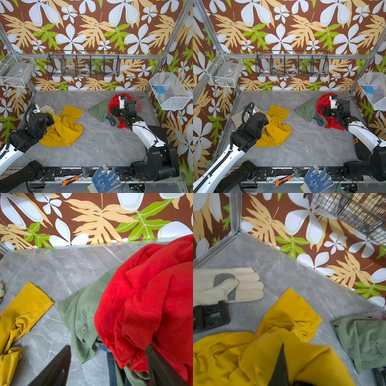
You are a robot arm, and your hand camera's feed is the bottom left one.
Would moving the gripper 8 cm in its pointing direction leave it still before the bright red cloth at (x=187, y=301)? Answer: no
What planar nudge makes the fingers point straight at the bright red cloth at (x=187, y=301)? Answer: 9 cm right and 2 cm up in the gripper frame.
Does the direction the gripper faces take it within 3 cm of the olive-green cloth at (x=82, y=310)? Answer: no
Give the along-axis distance from the fingertip plane to the olive-green cloth at (x=82, y=310). Answer: The olive-green cloth at (x=82, y=310): 12 cm.
